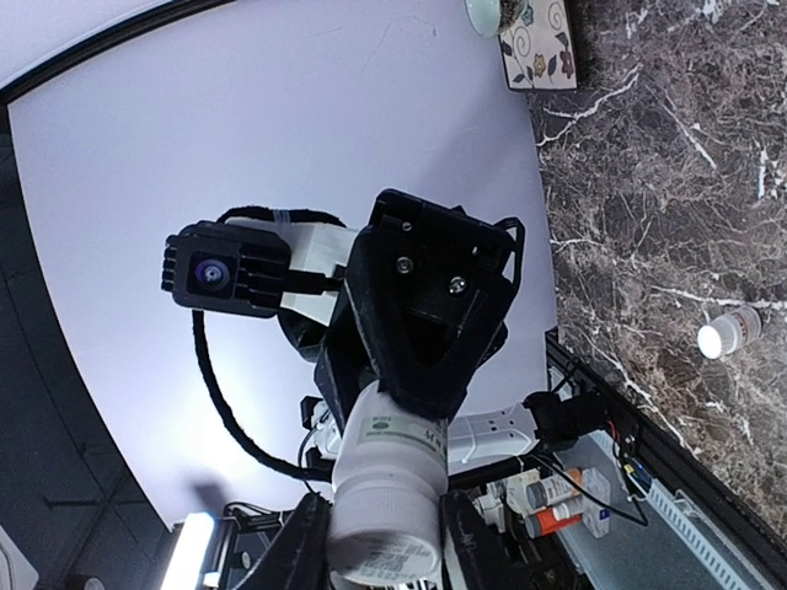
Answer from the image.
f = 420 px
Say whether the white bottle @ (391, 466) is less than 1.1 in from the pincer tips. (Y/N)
Y

